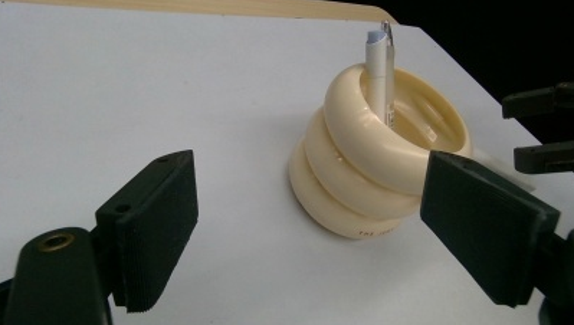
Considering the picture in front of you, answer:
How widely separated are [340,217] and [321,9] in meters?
0.419

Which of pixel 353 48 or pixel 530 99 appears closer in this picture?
pixel 530 99

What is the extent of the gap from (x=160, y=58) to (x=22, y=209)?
16.9 centimetres

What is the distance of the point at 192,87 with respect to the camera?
0.907 feet

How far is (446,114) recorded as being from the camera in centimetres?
21.8

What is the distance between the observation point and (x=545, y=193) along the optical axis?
1.241ft

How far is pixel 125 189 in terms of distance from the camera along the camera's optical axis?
0.077m

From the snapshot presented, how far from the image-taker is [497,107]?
48.2 cm

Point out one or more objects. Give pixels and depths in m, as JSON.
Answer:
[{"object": "holder", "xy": [373, 160], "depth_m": 0.176}, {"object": "pen", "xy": [380, 74], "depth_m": 0.196}]

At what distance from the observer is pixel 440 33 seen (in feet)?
2.834

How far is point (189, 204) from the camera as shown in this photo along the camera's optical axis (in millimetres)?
95

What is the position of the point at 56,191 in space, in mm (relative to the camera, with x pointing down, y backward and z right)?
(17, -182, -136)

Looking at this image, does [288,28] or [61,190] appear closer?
[61,190]

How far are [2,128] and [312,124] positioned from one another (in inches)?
7.76

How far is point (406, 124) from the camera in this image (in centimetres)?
24.5

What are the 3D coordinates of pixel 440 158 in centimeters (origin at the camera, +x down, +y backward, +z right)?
(-0.1, -9.5, 4.7)

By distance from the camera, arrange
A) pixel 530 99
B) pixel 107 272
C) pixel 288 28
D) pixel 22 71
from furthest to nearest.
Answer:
pixel 288 28
pixel 530 99
pixel 22 71
pixel 107 272
